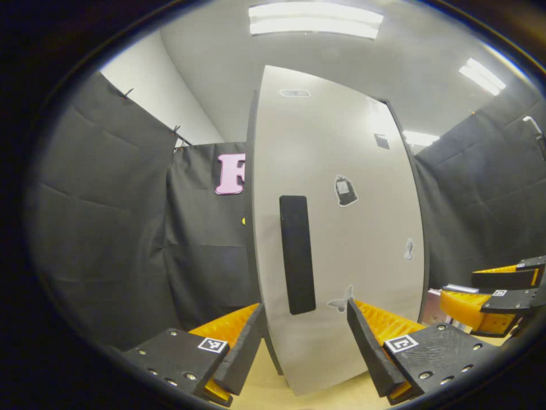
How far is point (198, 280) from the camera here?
0.88 meters

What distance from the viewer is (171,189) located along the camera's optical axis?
41.41 inches

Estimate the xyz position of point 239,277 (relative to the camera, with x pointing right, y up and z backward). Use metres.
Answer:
(-0.196, -0.439, -0.904)

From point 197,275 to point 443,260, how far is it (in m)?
1.55

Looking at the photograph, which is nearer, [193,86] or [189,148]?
[189,148]

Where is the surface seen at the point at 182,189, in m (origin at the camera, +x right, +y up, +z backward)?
(-0.580, 0.109, -1.061)

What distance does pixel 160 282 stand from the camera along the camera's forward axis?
0.78m

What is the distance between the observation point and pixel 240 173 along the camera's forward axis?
1.14 metres

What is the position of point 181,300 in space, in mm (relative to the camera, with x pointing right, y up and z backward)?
(-557, -608, -819)

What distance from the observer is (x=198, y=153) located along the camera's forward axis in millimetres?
1180

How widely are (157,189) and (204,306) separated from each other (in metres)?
0.81

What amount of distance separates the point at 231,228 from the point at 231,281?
0.33m

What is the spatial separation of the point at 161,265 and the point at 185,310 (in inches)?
12.61

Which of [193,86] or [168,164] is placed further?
[193,86]

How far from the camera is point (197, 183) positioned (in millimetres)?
1091

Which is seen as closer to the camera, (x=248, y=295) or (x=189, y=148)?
(x=248, y=295)

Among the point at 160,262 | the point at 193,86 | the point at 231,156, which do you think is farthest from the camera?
the point at 193,86

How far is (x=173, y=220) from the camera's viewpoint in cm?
98.1

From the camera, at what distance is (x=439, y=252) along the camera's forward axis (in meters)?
0.79

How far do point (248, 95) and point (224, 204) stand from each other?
75.63 inches

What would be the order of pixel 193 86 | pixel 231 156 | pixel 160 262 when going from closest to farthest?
pixel 160 262 → pixel 231 156 → pixel 193 86

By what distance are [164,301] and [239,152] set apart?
117.1 centimetres

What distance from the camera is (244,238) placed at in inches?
38.83
